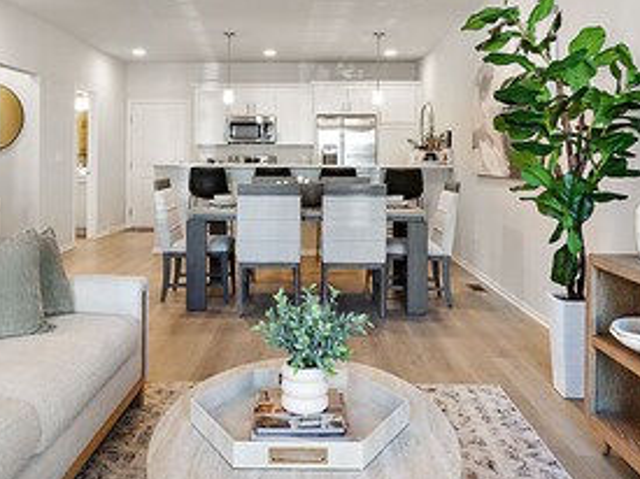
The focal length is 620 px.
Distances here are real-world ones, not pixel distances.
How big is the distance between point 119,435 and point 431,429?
4.87 feet

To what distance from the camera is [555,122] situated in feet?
9.38

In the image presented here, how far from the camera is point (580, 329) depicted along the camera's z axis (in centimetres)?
313

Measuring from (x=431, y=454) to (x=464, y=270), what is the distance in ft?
16.3

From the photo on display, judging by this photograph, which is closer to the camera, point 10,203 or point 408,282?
point 408,282

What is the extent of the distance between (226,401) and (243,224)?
257cm

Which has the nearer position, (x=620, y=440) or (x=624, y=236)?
(x=620, y=440)

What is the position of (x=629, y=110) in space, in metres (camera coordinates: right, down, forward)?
(1.40, -0.60, 2.81)

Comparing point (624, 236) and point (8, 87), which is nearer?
point (624, 236)

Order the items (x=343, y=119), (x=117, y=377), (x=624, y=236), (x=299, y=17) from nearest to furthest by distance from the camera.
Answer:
1. (x=117, y=377)
2. (x=624, y=236)
3. (x=299, y=17)
4. (x=343, y=119)

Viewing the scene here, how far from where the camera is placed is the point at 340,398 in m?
1.88

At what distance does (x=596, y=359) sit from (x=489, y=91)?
3.11 metres

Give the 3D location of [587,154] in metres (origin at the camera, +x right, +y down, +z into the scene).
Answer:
(1.22, -0.41, 2.87)

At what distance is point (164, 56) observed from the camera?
8.59 metres

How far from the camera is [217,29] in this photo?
6.67 m

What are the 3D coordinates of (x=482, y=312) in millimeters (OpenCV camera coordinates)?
(1204, 508, 4798)

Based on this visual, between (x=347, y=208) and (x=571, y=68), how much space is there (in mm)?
2058

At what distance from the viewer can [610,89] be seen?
129 inches

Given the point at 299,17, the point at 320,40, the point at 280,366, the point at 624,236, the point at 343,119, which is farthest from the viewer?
the point at 343,119

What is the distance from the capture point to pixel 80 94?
771 centimetres

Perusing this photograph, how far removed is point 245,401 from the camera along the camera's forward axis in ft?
6.52

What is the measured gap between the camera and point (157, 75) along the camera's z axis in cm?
912

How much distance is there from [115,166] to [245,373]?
7340mm
